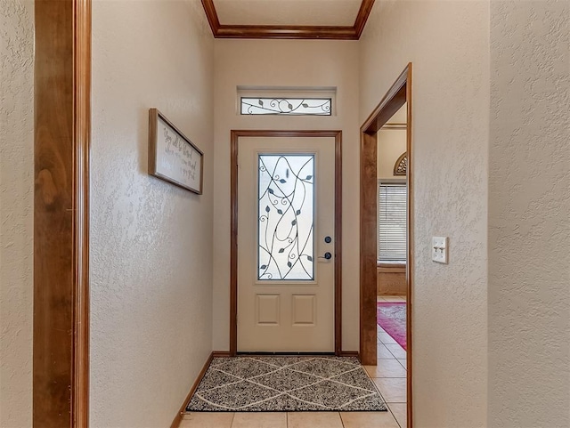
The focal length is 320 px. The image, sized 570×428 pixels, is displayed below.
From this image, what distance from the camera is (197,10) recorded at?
2.48 metres

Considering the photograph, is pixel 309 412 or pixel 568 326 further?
pixel 309 412

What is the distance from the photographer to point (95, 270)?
113 cm

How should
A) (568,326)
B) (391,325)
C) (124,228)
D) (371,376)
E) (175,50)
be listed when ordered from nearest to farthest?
1. (568,326)
2. (124,228)
3. (175,50)
4. (371,376)
5. (391,325)

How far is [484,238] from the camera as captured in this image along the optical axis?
1.13 m

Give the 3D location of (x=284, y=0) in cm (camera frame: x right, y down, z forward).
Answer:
(0, -175, 265)

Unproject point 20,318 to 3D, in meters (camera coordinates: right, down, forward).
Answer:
(-0.79, 0.31, 0.97)

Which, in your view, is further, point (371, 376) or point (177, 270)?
point (371, 376)

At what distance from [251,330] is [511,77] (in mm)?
2798

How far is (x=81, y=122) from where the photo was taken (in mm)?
1032

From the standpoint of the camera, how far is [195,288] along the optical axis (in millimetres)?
2482

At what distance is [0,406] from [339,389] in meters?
2.07

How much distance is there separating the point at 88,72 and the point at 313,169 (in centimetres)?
227

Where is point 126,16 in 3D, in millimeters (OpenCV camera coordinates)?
(-663, -825, 1354)

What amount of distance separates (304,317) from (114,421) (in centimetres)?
205

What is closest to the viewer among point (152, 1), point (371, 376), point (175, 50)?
point (152, 1)

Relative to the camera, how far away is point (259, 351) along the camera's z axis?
309 cm

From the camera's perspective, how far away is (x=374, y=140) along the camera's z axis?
9.82 ft

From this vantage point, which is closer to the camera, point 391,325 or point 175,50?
point 175,50

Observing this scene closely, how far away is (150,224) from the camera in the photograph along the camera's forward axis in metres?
1.63

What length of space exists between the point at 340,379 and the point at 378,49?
261 cm

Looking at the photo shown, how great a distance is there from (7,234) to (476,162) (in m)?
1.55

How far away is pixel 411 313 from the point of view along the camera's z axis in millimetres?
1778
